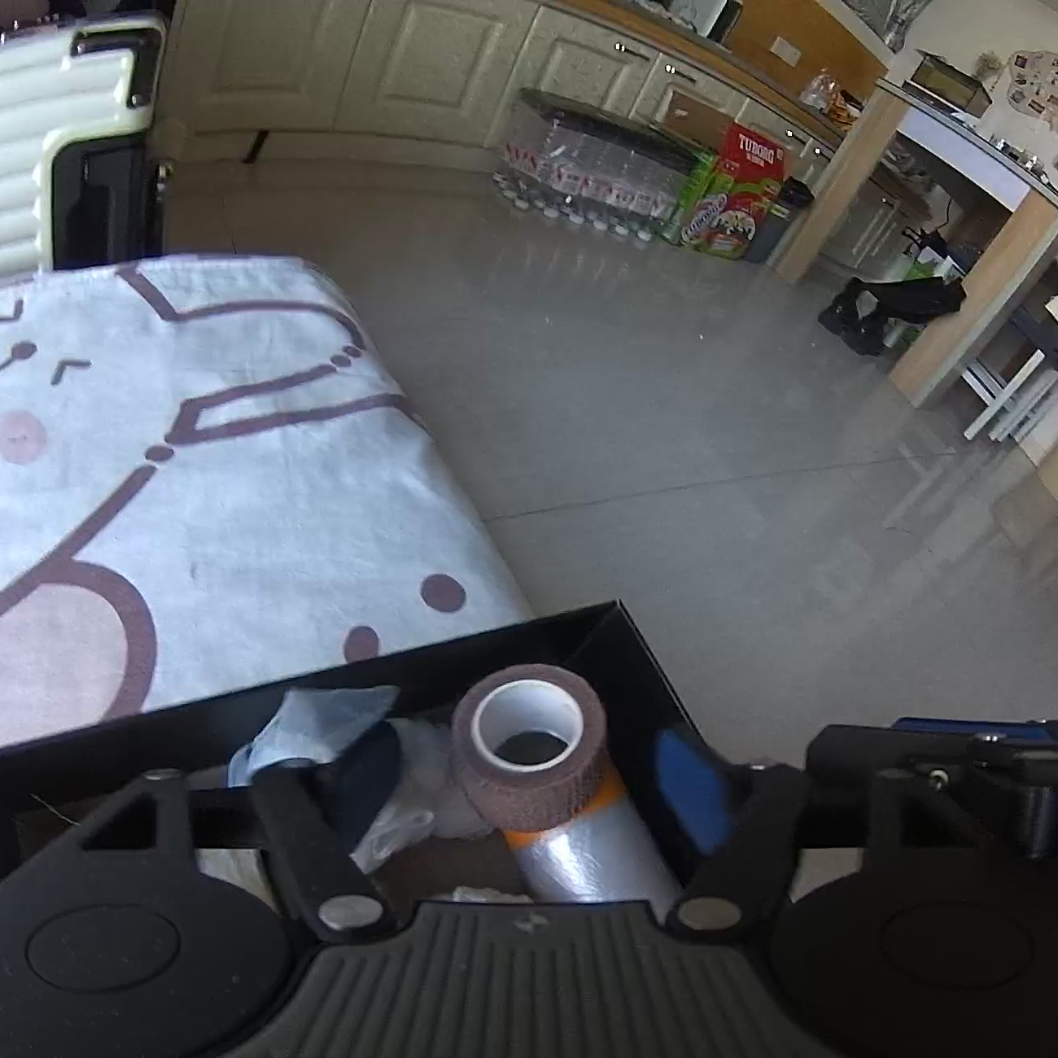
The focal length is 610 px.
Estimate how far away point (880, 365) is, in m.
1.38
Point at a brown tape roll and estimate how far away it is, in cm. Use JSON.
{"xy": [529, 732], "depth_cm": 16.0}
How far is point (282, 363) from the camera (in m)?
0.30
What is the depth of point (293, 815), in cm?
8.1
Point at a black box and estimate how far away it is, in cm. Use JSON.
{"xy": [145, 744], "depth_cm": 12.5}
